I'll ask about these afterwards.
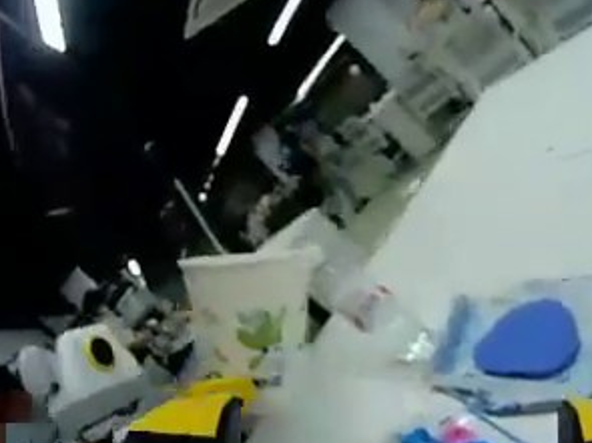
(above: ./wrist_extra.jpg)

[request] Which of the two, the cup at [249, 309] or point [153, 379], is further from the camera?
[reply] point [153, 379]
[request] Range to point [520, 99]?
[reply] around 799 mm
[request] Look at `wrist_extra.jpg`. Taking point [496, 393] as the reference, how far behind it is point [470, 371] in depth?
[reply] around 47 mm
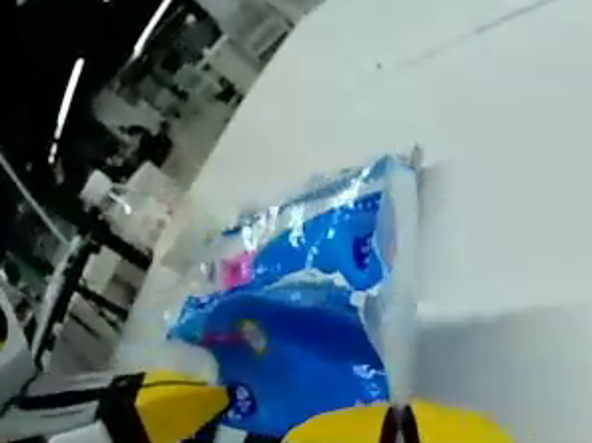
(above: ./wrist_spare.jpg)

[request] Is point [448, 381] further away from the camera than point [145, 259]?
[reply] no
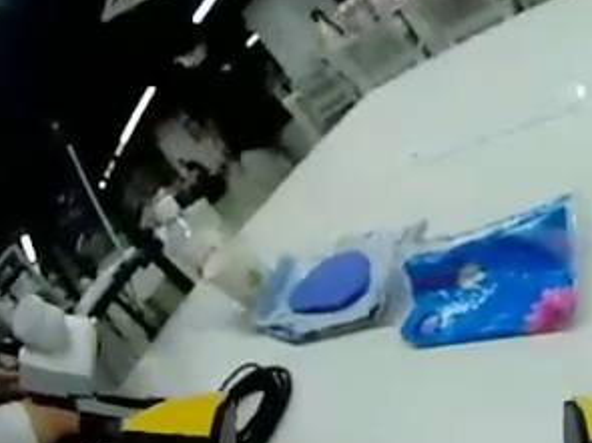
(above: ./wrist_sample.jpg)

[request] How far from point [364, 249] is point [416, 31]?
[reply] around 2941 mm
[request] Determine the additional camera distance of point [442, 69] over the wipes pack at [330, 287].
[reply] around 455 mm
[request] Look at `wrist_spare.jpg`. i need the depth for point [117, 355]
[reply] around 666 mm
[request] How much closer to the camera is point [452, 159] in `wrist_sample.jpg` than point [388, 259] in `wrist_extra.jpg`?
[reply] 322 mm
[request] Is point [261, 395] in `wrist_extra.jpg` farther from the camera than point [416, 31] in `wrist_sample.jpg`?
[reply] no
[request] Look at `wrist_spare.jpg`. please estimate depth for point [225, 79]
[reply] around 4311 mm
